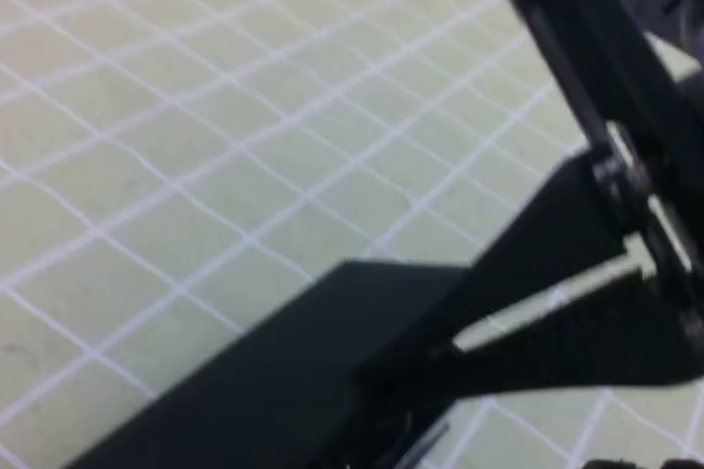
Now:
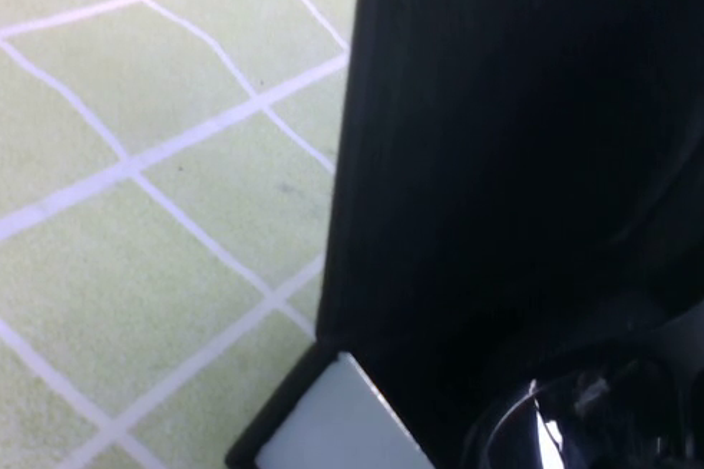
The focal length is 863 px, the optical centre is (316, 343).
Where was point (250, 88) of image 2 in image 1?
out of view
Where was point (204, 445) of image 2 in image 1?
out of view
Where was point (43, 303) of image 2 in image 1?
out of view
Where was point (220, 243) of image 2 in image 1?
out of view
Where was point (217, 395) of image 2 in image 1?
out of view
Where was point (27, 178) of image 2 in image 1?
out of view
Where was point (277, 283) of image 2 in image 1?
out of view
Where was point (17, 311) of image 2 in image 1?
out of view
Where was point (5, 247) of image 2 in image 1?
out of view
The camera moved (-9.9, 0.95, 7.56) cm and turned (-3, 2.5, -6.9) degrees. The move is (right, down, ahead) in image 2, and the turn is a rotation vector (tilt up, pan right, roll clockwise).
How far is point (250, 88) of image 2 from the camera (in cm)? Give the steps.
Same point in image 1: out of view, so can't triangulate
Estimated depth ≈ 20.6 cm
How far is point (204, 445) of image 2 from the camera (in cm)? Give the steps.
Same point in image 1: out of view, so can't triangulate
Estimated depth ≈ 14.2 cm
